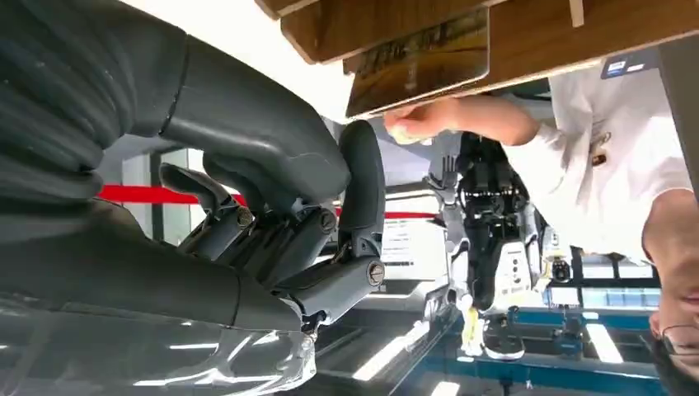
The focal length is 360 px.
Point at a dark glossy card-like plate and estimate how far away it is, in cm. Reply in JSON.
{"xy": [415, 62], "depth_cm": 13.6}
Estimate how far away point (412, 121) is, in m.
0.479
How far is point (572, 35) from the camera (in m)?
0.137
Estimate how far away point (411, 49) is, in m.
0.141
